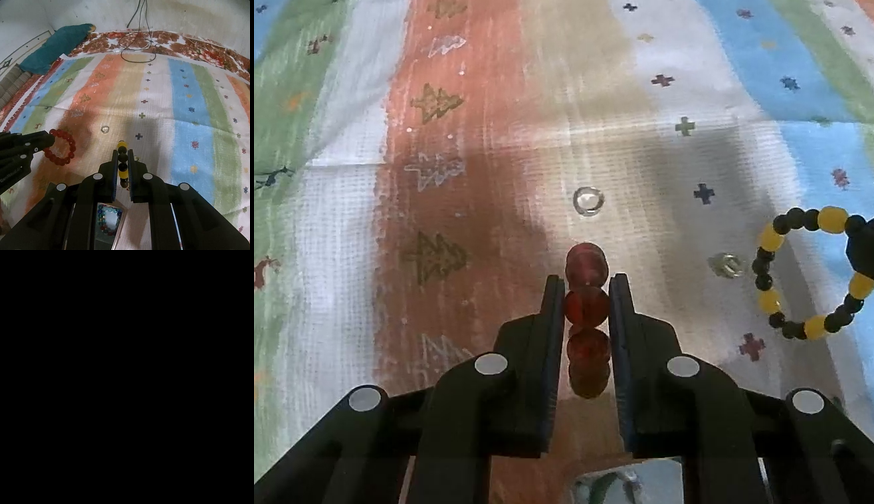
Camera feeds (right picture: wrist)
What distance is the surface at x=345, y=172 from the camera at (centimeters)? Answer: Roughly 27.1 cm.
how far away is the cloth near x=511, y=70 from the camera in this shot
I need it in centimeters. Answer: Roughly 32.3 cm.
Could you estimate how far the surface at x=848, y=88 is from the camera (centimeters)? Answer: Roughly 35.0 cm.
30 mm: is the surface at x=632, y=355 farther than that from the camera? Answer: Yes.
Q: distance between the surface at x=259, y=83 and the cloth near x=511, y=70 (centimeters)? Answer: Roughly 27.2 cm.
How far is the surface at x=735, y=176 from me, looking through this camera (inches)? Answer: Roughly 11.5 in.
